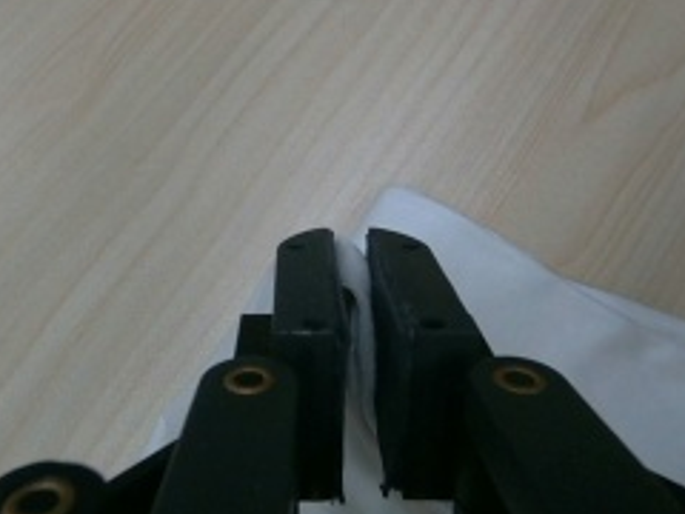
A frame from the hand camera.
Tell me: the spot at (146,4) or the white cloth at pixel (612,355), which is nearer the camera? white cloth at pixel (612,355)
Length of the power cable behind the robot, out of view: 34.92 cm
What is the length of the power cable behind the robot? The power cable is 34.92 cm long.
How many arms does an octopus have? An octopus has eight arms.
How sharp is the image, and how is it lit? Slightly blurry, with dim, soft lighting.
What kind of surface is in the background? It is a pale surface with a wood-grain pattern.
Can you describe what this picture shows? A black robotic gripper is pinching a piece of white cloth above a light wood-grain surface.
